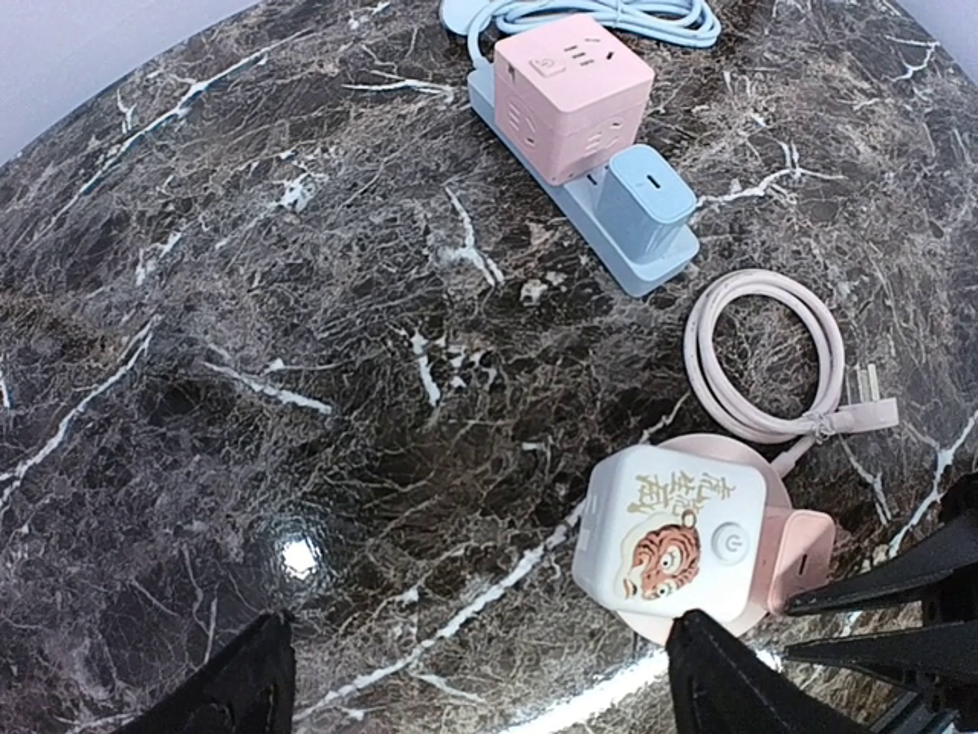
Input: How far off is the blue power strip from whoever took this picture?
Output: 0.223 metres
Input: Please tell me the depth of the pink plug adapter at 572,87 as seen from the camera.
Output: 0.212 metres
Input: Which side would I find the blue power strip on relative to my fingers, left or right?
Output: right
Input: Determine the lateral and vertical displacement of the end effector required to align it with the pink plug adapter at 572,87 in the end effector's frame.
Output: right by 0.040 metres and up by 0.117 metres
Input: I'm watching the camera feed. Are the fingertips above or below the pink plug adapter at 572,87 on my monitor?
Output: below
